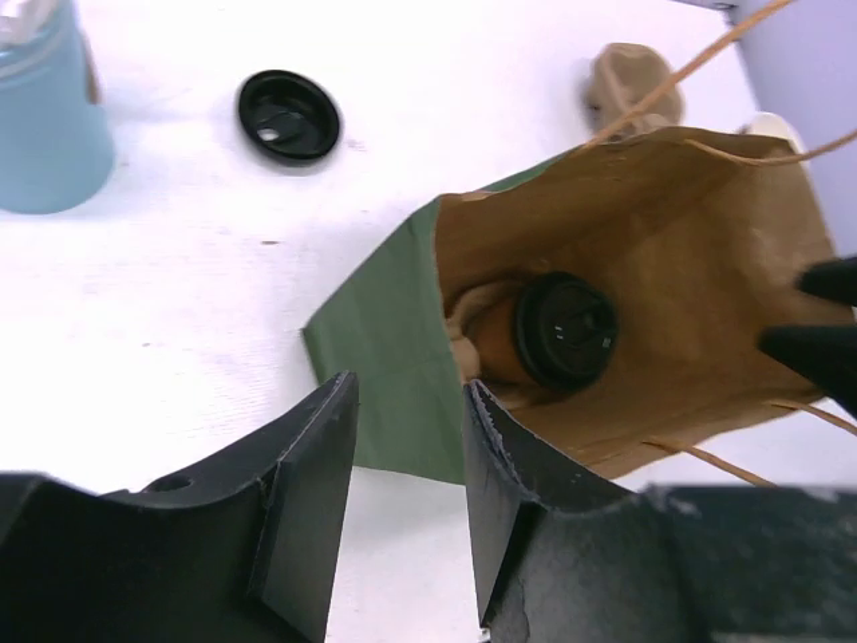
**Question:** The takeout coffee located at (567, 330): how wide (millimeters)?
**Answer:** 105 mm

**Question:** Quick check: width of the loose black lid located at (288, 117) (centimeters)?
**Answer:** 8.9 cm

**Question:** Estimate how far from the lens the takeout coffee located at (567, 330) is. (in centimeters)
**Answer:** 36.7 cm

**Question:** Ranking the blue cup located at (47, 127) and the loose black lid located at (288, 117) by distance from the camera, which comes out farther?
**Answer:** the loose black lid

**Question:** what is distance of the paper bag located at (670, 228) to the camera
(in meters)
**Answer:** 0.344 m

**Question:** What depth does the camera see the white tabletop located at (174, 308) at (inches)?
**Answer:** 15.6 in

